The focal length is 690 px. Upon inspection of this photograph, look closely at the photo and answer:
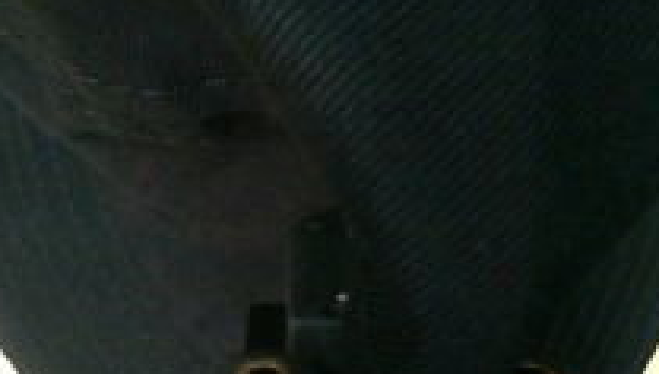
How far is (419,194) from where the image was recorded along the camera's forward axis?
67 millimetres

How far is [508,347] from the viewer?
75 millimetres

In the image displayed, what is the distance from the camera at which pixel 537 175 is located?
0.229ft

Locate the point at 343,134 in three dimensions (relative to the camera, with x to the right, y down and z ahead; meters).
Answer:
(0.001, -0.005, 0.065)

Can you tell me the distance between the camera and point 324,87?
2.51 inches

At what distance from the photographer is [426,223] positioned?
6.8cm

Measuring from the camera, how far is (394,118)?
0.065 m

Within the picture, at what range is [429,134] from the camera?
6.5 centimetres

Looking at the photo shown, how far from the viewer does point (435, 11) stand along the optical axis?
63 millimetres

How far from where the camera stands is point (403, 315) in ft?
0.233
